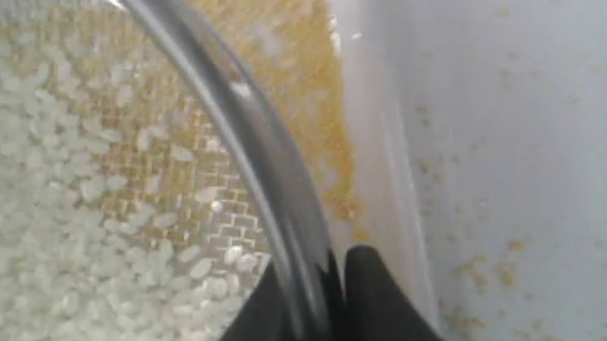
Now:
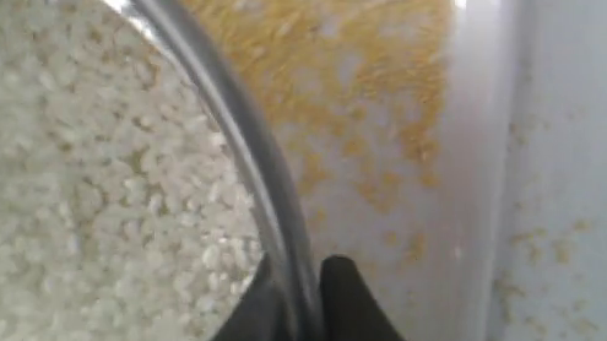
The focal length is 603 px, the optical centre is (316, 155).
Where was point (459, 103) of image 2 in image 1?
[371, 157]
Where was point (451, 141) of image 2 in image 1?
[374, 193]
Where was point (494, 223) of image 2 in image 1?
[435, 262]
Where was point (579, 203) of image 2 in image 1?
[508, 224]
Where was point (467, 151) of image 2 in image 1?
[391, 199]
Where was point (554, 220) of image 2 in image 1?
[490, 246]
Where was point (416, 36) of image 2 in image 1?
[318, 106]
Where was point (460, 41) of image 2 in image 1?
[358, 101]
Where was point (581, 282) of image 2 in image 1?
[532, 301]
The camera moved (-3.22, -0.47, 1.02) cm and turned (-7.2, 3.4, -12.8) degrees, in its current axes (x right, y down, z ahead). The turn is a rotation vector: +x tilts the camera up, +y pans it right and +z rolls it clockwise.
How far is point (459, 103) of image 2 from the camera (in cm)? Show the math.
Same point in image 1: (371, 157)
Lens distortion: small
Corrected for the turn = (371, 157) rotated by (7.2, -3.4, 12.8) degrees = (342, 90)
Disparity in x = 342 - 459 = -117 px
Pixels from centre = 342 - 316 = 26 px
Depth = (focal length × move right - pixels from centre × move ahead) / disparity = (603 × (-3.22) - 26 × 1.02) / (-117) = (-1941.66 - 26.52) / (-117) = -1968.18 / (-117) = 16.8 cm
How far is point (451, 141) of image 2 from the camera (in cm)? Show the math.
Same point in image 1: (374, 193)
Lens distortion: small
Corrected for the turn = (374, 193) rotated by (7.2, -3.4, 12.8) degrees = (337, 126)
Disparity in x = 337 - 451 = -114 px
Pixels from centre = 337 - 316 = 21 px
Depth = (focal length × move right - pixels from centre × move ahead) / disparity = (603 × (-3.22) - 21 × 1.02) / (-114) = (-1941.66 - 21.42) / (-114) = -1963.08 / (-114) = 17.2 cm
